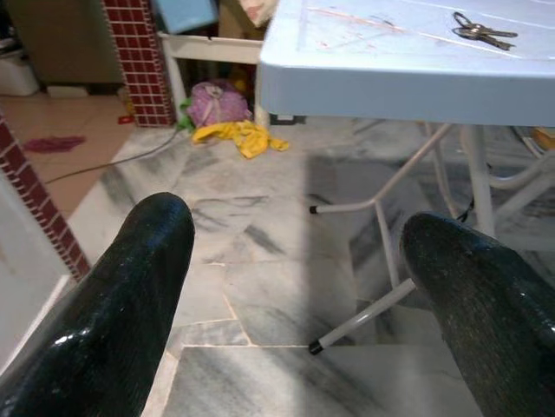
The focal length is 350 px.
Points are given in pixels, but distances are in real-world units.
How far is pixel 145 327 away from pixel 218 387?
0.84m

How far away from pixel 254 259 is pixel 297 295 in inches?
7.23

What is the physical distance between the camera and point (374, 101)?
0.29 meters

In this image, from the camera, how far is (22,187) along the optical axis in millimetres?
742

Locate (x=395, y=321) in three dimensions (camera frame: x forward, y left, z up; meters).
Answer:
(0.927, -0.301, -0.298)

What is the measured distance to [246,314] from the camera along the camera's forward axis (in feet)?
3.09

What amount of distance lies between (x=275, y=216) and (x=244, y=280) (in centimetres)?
27.9

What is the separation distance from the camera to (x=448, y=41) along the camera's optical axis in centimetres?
31.7

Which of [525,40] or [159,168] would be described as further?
[159,168]

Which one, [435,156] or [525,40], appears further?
[435,156]

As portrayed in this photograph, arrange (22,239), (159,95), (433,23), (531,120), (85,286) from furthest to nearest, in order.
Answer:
1. (159,95)
2. (22,239)
3. (433,23)
4. (531,120)
5. (85,286)

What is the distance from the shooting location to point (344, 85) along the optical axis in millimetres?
280

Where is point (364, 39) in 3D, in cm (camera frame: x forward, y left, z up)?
(31.7, -7.5, 15.4)

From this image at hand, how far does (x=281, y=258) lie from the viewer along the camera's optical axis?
107.8 cm

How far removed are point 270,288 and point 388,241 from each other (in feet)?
1.15

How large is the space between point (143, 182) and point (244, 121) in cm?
54.2

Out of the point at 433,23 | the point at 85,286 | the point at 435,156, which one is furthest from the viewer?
the point at 435,156

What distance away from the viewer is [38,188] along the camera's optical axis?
0.79 meters

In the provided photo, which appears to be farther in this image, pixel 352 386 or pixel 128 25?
pixel 128 25

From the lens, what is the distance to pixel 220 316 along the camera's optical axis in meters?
0.94

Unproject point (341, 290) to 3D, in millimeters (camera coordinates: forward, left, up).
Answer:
(993, -167, -230)

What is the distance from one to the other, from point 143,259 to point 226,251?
1045 millimetres

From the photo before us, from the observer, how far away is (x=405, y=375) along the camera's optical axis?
0.83 meters
